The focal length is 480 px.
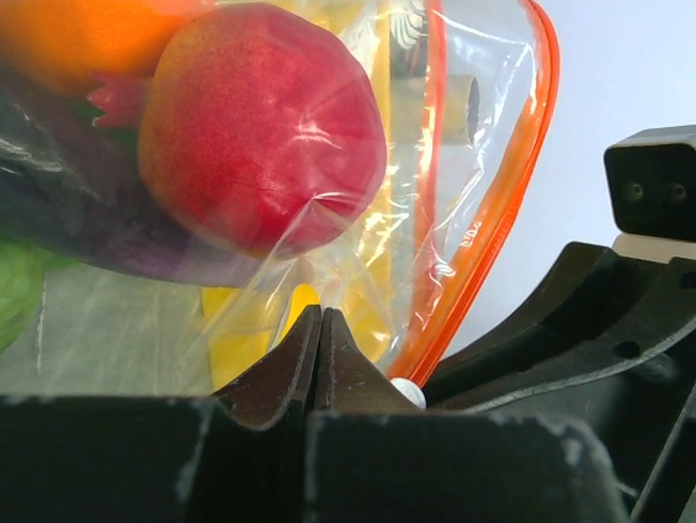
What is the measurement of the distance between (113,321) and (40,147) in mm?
159

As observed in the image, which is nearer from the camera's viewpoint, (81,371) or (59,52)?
(59,52)

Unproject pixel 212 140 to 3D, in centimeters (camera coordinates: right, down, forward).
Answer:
(-3.8, -3.4, 13.5)

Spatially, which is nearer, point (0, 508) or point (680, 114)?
point (0, 508)

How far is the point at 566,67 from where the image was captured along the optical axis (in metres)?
0.735

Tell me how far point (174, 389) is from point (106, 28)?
0.253 m

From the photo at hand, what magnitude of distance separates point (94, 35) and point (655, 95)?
77.2 centimetres

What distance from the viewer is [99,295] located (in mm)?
270

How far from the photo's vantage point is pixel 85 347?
26.5 cm

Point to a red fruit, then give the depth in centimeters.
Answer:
(260,147), 13.6 centimeters

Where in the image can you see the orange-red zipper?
[514,196]

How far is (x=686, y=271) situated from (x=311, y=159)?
12.8 cm

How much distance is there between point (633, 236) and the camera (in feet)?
0.694

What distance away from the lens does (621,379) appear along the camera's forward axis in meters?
0.153

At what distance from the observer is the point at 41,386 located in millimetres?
244

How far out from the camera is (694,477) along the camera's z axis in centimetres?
15.1

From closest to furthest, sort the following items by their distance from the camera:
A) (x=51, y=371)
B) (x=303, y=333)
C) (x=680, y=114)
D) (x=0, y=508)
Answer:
(x=0, y=508), (x=303, y=333), (x=51, y=371), (x=680, y=114)

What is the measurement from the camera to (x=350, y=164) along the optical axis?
148mm

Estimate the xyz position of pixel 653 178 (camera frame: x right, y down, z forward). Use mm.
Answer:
(124, -34, 195)
